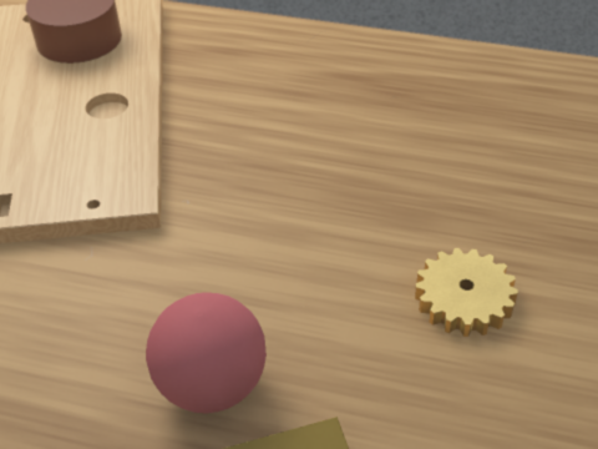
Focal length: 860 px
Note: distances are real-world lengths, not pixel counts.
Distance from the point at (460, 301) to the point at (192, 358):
113 mm
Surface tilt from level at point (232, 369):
62°
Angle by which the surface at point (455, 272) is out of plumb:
90°
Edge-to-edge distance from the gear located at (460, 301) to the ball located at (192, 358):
68 mm
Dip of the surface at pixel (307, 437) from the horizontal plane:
0°
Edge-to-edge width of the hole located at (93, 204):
6 mm
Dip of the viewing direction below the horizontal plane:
45°
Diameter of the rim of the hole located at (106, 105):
22 mm
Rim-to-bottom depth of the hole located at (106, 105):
6 mm
